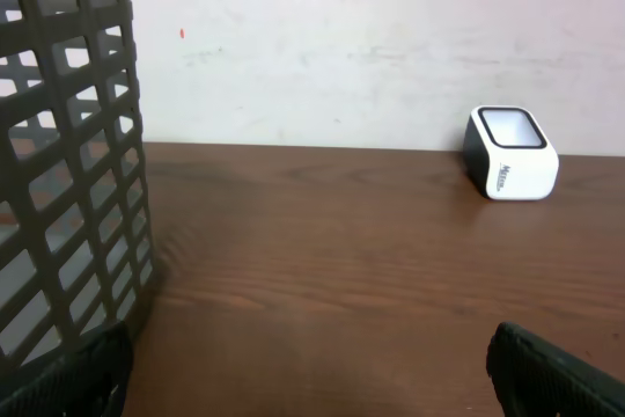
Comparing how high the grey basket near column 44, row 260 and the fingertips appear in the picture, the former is higher.
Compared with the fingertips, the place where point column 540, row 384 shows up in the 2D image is lower.
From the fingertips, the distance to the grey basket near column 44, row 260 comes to 13.4 cm.
